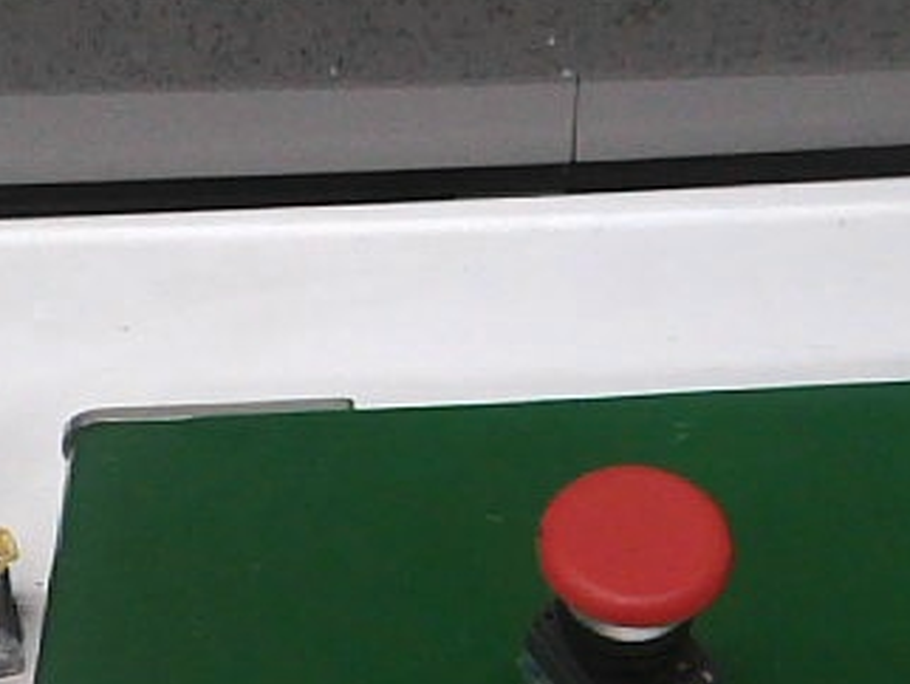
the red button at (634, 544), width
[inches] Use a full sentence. The estimated width of the red button at (634, 544) is 1.5 in.
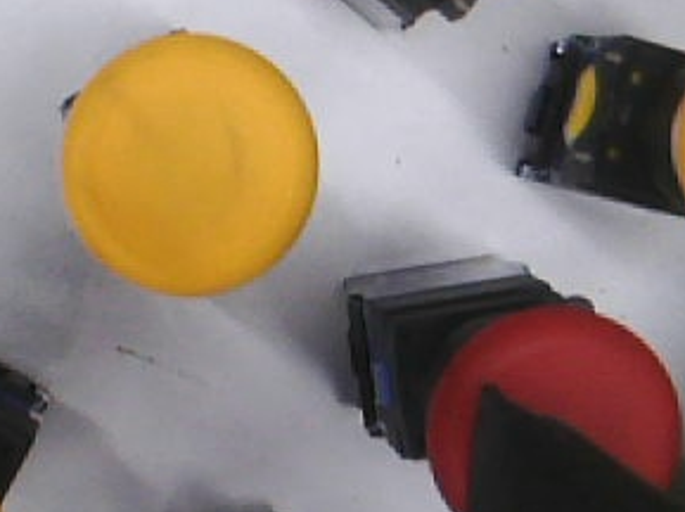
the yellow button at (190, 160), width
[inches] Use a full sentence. The estimated width of the yellow button at (190, 160) is 1.5 in.
